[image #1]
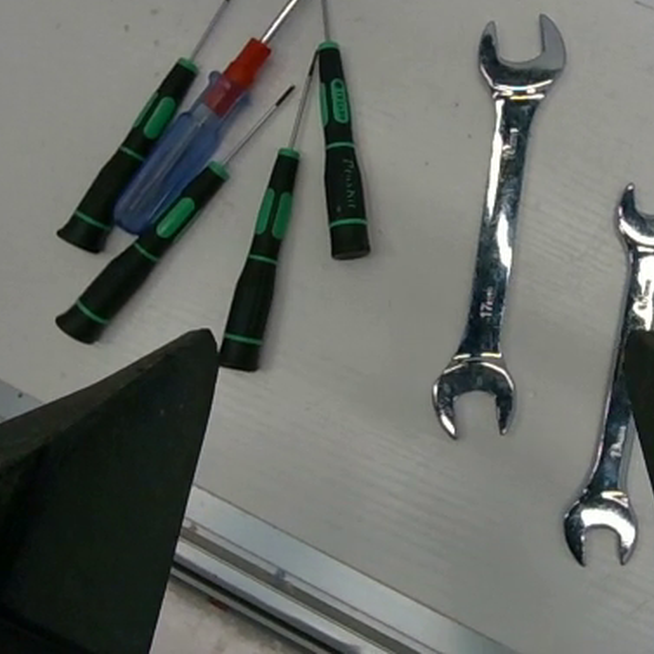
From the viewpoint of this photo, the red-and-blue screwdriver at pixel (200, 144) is 304 mm away.
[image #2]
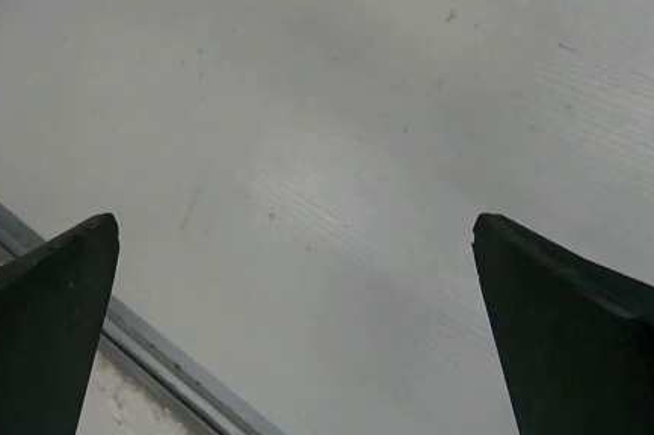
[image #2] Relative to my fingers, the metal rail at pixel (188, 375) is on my left.
